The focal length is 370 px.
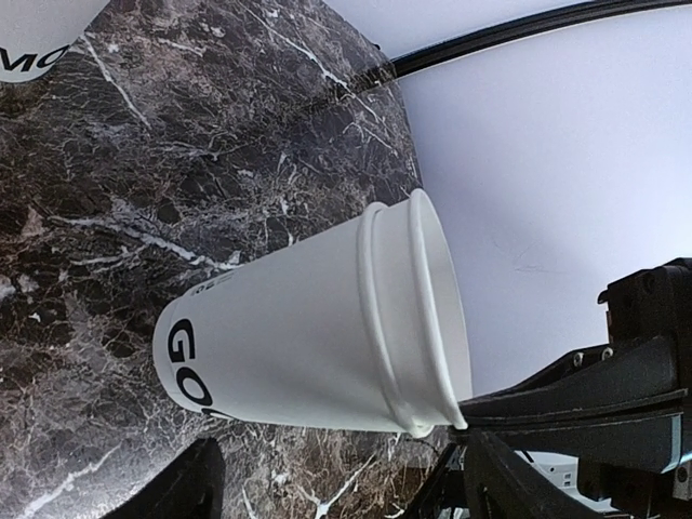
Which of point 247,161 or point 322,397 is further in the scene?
point 247,161

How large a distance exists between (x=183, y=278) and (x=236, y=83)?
170 mm

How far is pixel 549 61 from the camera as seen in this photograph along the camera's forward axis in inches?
22.21

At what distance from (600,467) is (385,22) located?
68.0 centimetres

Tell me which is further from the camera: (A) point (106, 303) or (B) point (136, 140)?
(B) point (136, 140)

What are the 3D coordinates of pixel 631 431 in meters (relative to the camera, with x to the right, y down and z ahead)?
(0.094, 0.054, 0.083)

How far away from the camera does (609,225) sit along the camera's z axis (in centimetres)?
53.4

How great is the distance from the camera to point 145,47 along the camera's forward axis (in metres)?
0.201

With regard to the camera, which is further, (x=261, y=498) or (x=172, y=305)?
(x=261, y=498)

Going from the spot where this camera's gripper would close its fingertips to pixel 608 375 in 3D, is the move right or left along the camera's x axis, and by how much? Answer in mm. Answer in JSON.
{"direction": "right", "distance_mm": 84}

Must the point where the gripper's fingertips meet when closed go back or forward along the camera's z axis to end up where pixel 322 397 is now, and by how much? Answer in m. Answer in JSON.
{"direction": "forward", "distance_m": 0.019}

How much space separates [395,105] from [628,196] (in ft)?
1.487

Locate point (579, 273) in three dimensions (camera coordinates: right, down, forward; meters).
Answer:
(0.433, 0.021, 0.567)

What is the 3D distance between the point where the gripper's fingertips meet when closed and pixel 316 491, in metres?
0.229

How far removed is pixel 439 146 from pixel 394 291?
666mm

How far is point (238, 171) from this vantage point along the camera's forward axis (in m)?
0.266

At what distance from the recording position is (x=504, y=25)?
1.890ft

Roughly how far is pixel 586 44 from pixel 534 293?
0.502 m

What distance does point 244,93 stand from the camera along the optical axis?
0.284 m

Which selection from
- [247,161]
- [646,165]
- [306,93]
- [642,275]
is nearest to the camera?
[642,275]

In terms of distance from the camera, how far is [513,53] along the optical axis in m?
0.601

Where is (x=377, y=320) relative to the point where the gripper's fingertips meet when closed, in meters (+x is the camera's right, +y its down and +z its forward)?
(0.008, -0.038, 0.005)

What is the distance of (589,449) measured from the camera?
88 mm

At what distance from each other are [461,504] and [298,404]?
49.4 centimetres

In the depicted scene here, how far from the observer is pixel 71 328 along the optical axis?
148mm

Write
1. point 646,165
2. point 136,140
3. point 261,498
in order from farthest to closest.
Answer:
point 646,165
point 261,498
point 136,140

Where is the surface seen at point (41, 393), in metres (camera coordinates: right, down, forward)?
(-0.138, 0.062, 0.127)
